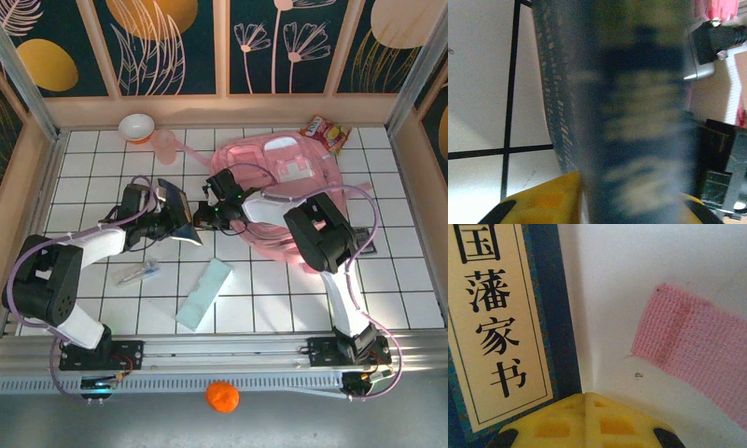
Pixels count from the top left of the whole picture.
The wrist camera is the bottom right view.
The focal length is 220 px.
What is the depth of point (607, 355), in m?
0.09
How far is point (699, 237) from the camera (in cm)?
6.2
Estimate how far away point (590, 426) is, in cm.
6.5
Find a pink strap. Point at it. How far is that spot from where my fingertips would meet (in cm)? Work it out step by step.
Where the fingertips would meet: at (583, 405), depth ≈ 9.3 cm
Pink strap: at (701, 351), depth ≈ 6.6 cm
Forward = object depth - fingertip depth = 6.6 - 9.3 = -2.7 cm
Right of the fingertips ≈ 3.5 cm
Down from the fingertips ≈ -2.7 cm
Total distance = √(forward² + right² + down²) = √((-2.7)² + 3.5² + (-2.7)²) = 5.2 cm
